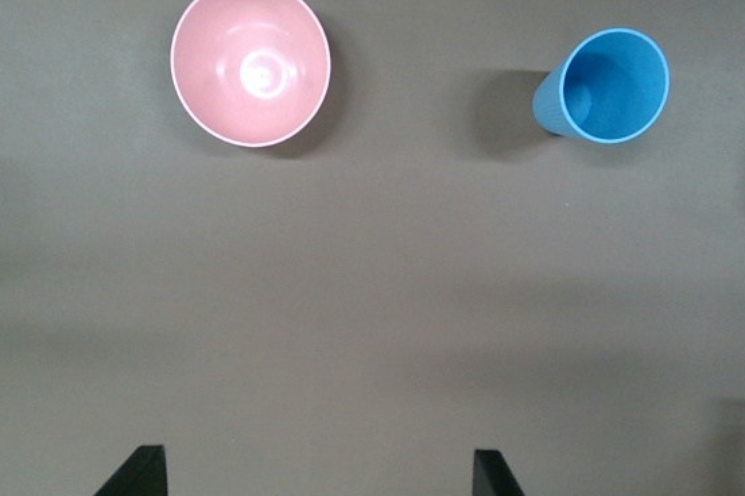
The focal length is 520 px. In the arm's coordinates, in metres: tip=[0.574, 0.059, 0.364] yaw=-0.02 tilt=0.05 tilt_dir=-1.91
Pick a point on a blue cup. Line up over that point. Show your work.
Blue cup: pixel (605, 85)
Going straight down, the gripper lands at: (350, 270)
Gap right in the image ~ 0.230 m
Gap up in the image ~ 0.171 m
Image right, in the arm's axes = (cos(yaw), sin(yaw)) = (cos(-0.02), sin(-0.02)) = (1.000, -0.020)
Image up, in the arm's axes = (-sin(yaw), cos(yaw)) = (0.020, 1.000)
Move = gap right * image right + gap up * image up = 0.230 * (1.000, -0.020) + 0.171 * (0.020, 1.000) = (0.233, 0.166) m
Goal = tip + move = (0.574, 0.059) + (0.233, 0.166) = (0.807, 0.225) m
Length of the move = sqrt(0.233**2 + 0.166**2) = 0.286 m
Lined up to begin with (within 0.02 m)? 0.286 >= 0.02, so no
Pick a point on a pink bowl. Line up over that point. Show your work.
Pink bowl: pixel (248, 62)
Going straight down, the gripper lands at: (350, 270)
Gap right in the image ~ -0.090 m
Gap up in the image ~ 0.197 m
Image right, in the arm's axes = (cos(yaw), sin(yaw)) = (cos(-0.02), sin(-0.02)) = (1.000, -0.020)
Image up, in the arm's axes = (-sin(yaw), cos(yaw)) = (0.020, 1.000)
Move = gap right * image right + gap up * image up = -0.090 * (1.000, -0.020) + 0.197 * (0.020, 1.000) = (-0.086, 0.199) m
Goal = tip + move = (0.574, 0.059) + (-0.086, 0.199) = (0.488, 0.258) m
Length of the move = sqrt((-0.086)**2 + 0.199**2) = 0.217 m
Lined up to begin with (within 0.02 m)? 0.217 >= 0.02, so no
